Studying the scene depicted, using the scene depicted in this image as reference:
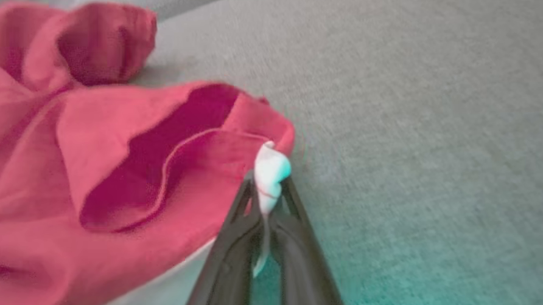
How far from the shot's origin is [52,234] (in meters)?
0.096

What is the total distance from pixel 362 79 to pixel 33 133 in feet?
0.508

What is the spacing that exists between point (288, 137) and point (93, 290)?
7.6 cm

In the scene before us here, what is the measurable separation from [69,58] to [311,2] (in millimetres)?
170

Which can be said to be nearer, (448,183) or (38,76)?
(448,183)

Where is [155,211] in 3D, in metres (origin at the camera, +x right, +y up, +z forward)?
(-0.041, -0.021, 0.106)

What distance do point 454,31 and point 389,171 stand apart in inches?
3.99

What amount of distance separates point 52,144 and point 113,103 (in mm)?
31

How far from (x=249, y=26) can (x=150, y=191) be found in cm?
15.8

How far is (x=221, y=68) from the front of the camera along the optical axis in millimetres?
191

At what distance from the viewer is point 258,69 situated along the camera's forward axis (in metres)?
0.181

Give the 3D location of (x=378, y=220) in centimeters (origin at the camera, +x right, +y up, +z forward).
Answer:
(3.9, -2.5, 11.0)

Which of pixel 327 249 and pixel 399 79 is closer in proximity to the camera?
pixel 327 249

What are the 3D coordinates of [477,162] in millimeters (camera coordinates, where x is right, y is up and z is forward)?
(78, -4, 115)

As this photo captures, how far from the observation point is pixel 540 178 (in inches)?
4.19

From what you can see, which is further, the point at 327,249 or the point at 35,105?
the point at 35,105

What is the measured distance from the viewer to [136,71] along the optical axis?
8.42 inches

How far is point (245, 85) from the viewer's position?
174 mm

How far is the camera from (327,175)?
0.125 meters

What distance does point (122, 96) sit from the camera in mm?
130

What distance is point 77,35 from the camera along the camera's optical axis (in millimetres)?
169

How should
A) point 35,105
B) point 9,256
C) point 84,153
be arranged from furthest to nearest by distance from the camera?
point 35,105
point 84,153
point 9,256

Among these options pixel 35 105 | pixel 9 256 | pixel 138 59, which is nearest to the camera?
pixel 9 256
